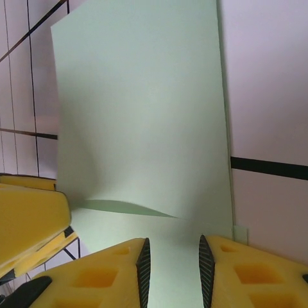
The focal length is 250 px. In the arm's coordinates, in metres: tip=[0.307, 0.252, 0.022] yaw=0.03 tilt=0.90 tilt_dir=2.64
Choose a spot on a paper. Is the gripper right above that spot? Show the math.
Paper: at (138, 115)
Going straight down, the gripper lands at: (200, 240)
Gap right in the image ≈ -0.037 m
Gap up in the image ≈ 0.053 m
Image right, in the arm's axes = (cos(yaw), sin(yaw)) = (cos(0.03), sin(0.03)) = (1.000, 0.030)
Image up, in the arm's axes = (-sin(yaw), cos(yaw)) = (-0.030, 1.000)
Move = gap right · image right + gap up · image up = -0.037 · (1.000, 0.030) + 0.053 · (-0.030, 1.000) = (-0.039, 0.052) m
Target = tip + move = (0.307, 0.252) + (-0.039, 0.052) = (0.268, 0.304) m
Distance to move = √((-0.039)² + 0.052²) = 0.065 m
Lined up (within 0.02 m)? 0.065 ≥ 0.02, so no
